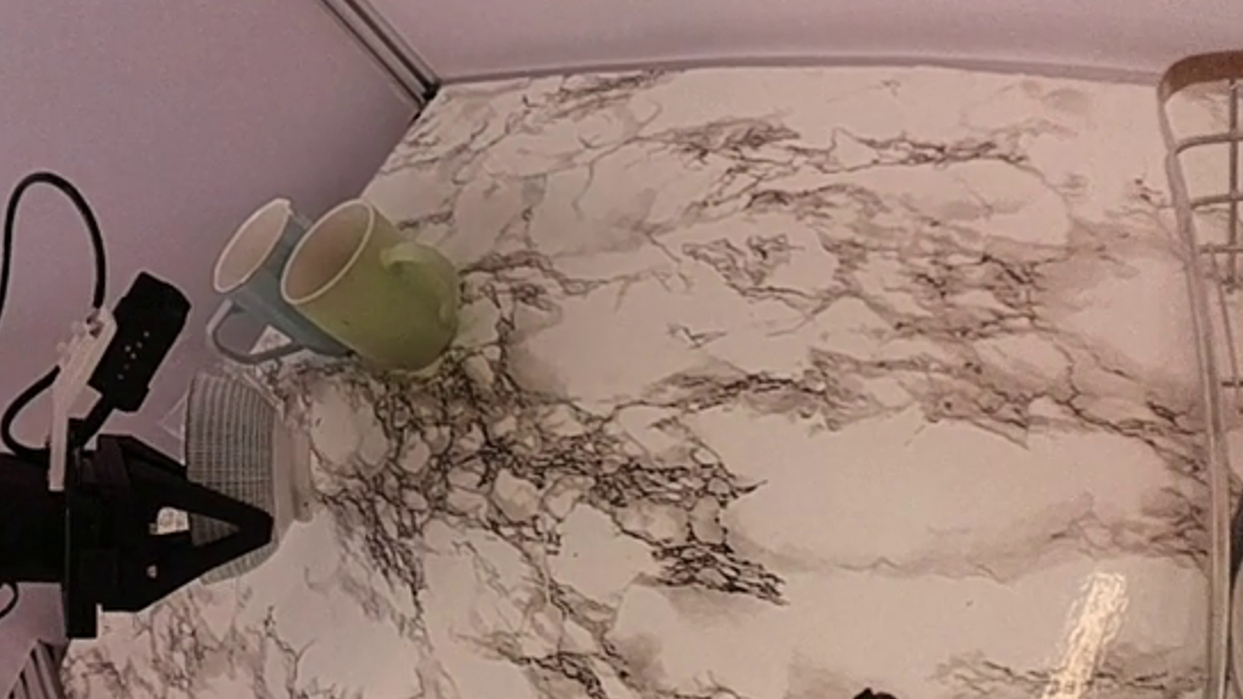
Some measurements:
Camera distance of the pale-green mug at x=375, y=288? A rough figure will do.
~18 inches.
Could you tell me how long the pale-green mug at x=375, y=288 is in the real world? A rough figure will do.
~5 inches.
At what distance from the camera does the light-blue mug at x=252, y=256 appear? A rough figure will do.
~22 inches.
